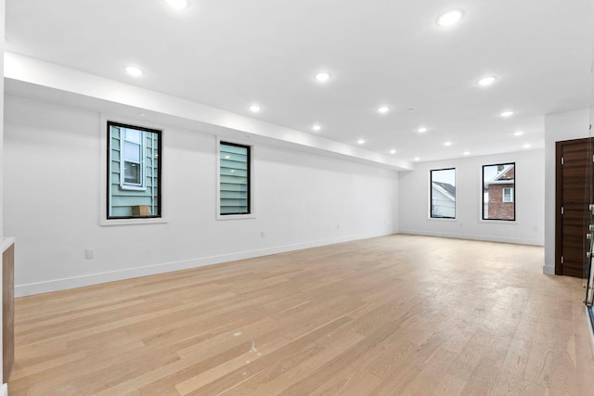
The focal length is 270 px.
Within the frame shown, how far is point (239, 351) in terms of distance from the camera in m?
2.06

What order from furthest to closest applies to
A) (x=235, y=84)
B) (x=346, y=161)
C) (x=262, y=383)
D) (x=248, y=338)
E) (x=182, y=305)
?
(x=346, y=161), (x=235, y=84), (x=182, y=305), (x=248, y=338), (x=262, y=383)

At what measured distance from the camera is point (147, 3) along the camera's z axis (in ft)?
6.95

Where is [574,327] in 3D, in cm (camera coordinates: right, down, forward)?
(250, 117, 246)

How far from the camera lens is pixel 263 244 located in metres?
5.81

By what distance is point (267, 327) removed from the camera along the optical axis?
8.05 feet

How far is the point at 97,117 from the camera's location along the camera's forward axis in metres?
3.88

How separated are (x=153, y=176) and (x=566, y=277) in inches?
261

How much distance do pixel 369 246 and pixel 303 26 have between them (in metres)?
5.73

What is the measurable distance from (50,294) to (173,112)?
109 inches

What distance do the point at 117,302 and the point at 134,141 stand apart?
8.15ft

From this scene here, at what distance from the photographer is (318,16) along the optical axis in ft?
7.38

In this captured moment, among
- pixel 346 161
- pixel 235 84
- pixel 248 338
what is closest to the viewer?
pixel 248 338

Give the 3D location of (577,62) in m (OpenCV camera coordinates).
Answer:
(2.97, -1.44, 2.90)

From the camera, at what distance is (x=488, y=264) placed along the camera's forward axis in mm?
5078

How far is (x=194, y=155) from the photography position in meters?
4.82

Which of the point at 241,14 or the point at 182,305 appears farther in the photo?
the point at 182,305

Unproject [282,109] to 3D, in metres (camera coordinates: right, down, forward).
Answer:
(-0.24, -1.46, 4.55)

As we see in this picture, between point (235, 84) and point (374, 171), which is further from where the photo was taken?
point (374, 171)

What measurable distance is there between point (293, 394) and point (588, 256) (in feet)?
12.2

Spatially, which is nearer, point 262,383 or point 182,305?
point 262,383

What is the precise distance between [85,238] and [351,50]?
410 cm

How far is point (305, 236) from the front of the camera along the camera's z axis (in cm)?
673
